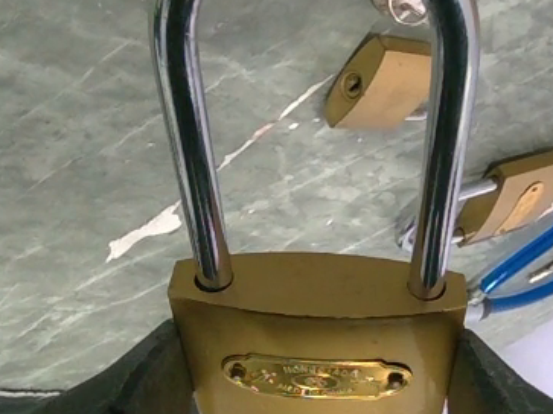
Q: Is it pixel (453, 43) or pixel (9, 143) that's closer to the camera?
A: pixel (453, 43)
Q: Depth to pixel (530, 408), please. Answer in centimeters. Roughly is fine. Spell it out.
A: nine centimetres
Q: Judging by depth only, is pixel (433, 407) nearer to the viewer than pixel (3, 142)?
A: yes
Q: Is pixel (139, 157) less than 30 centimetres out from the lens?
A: yes
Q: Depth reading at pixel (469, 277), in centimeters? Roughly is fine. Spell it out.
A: forty-seven centimetres
